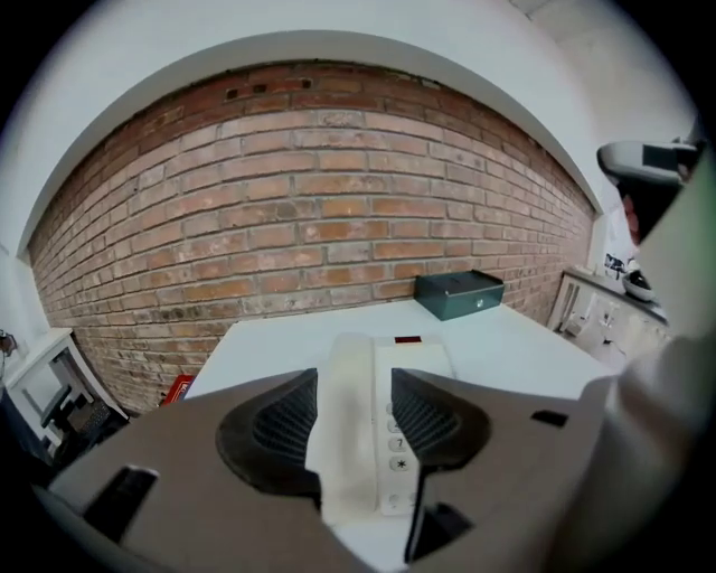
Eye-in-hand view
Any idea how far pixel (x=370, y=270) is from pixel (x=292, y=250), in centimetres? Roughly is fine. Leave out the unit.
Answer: 22
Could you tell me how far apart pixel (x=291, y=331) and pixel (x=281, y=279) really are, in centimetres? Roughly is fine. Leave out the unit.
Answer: 14
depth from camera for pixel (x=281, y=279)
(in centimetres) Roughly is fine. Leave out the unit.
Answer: 42
